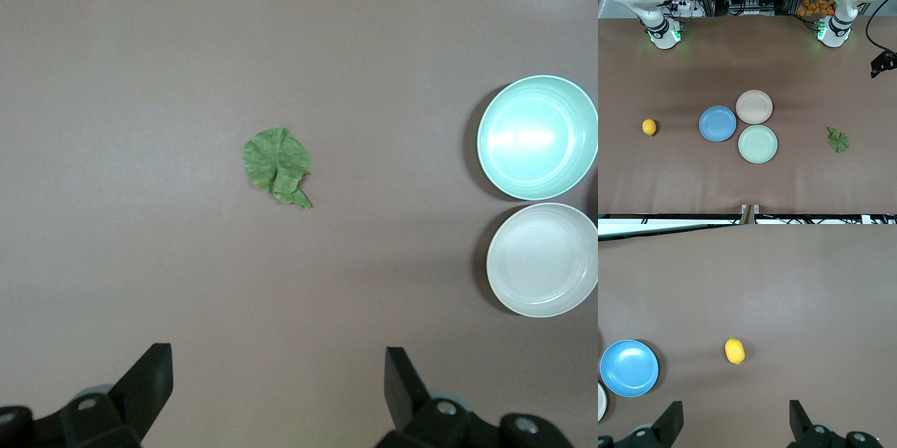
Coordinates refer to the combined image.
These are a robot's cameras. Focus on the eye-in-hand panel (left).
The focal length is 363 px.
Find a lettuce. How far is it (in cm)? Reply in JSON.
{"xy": [277, 167], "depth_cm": 60.7}
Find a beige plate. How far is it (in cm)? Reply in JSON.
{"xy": [542, 259], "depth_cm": 62.5}
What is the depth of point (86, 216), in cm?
62.4
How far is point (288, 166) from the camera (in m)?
0.61
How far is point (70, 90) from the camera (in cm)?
59.7
